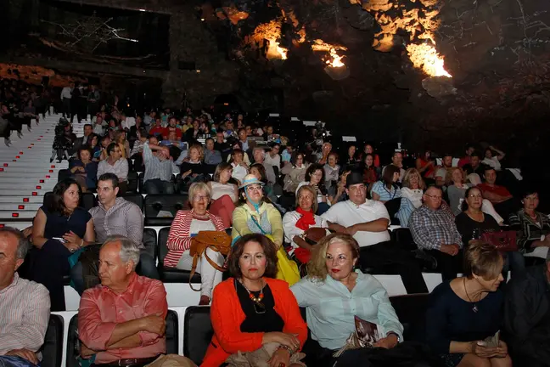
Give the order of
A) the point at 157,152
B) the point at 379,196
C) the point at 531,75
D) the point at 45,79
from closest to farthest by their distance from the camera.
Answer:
the point at 379,196, the point at 157,152, the point at 531,75, the point at 45,79

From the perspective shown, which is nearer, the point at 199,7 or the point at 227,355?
the point at 227,355

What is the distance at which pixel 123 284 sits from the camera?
8.63 ft

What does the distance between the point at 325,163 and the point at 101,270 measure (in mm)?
5684

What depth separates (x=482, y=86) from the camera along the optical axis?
33.0 feet

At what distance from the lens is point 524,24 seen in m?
8.88

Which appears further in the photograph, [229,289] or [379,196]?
[379,196]

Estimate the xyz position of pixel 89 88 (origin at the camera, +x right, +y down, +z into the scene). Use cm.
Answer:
(-668, -341, 1850)

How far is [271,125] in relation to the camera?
1433 cm

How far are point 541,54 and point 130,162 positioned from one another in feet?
23.3

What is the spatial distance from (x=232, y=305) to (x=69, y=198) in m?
1.89

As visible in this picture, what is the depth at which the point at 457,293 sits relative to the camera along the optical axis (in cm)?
279

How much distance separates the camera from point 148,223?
5344 millimetres

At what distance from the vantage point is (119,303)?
2596 mm

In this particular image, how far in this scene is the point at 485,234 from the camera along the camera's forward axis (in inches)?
173

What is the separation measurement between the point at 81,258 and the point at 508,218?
4.35 m

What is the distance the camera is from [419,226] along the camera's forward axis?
453 cm

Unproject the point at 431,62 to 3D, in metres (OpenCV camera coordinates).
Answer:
(3.37, -2.60, 11.04)

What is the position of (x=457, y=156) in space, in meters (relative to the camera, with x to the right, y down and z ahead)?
(4.01, -0.59, 11.30)

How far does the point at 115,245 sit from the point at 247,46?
57.2 feet

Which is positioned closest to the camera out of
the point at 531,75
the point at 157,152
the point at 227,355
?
the point at 227,355

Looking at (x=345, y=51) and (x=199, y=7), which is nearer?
(x=345, y=51)

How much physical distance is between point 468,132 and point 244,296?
9.43 metres
